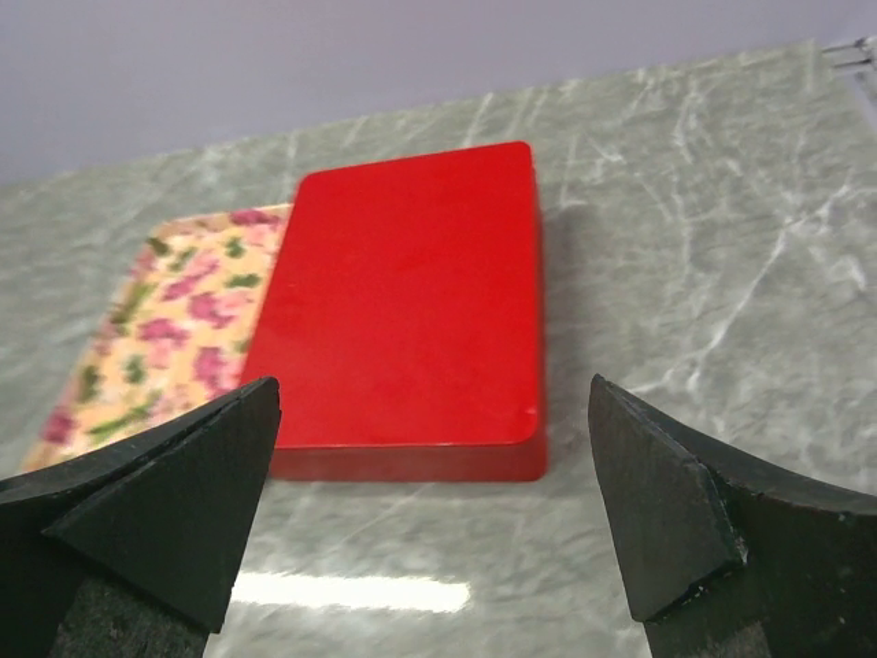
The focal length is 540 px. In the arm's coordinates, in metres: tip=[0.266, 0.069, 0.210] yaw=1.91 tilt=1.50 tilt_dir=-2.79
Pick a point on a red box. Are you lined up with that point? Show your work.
Red box: at (398, 335)
Going straight down, the gripper lands at: (530, 561)
Error right in the image ≈ -0.066 m
Error up in the image ≈ 0.126 m
Image right, in the arm's axes = (cos(yaw), sin(yaw)) = (cos(1.91), sin(1.91)) = (-0.333, 0.943)
Image up, in the arm's axes = (-sin(yaw), cos(yaw)) = (-0.943, -0.333)
Move = error right * image right + error up * image up = -0.066 * (-0.333, 0.943) + 0.126 * (-0.943, -0.333) = (-0.097, -0.104) m
Goal = tip + move = (0.266, 0.069) + (-0.097, -0.104) = (0.169, -0.035) m
Length of the move = sqrt((-0.097)^2 + (-0.104)^2) = 0.142 m
Lined up (within 0.02 m)? 0.142 >= 0.02, so no
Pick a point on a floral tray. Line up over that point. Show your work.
Floral tray: at (166, 352)
Going straight down, the gripper lands at: (530, 561)
Error right in the image ≈ -0.310 m
Error up in the image ≈ 0.188 m
Image right, in the arm's axes = (cos(yaw), sin(yaw)) = (cos(1.91), sin(1.91)) = (-0.333, 0.943)
Image up, in the arm's axes = (-sin(yaw), cos(yaw)) = (-0.943, -0.333)
Move = error right * image right + error up * image up = -0.310 * (-0.333, 0.943) + 0.188 * (-0.943, -0.333) = (-0.074, -0.355) m
Goal = tip + move = (0.266, 0.069) + (-0.074, -0.355) = (0.192, -0.286) m
Length of the move = sqrt((-0.074)^2 + (-0.355)^2) = 0.363 m
Lined up already (within 0.02 m)? 0.363 >= 0.02, so no
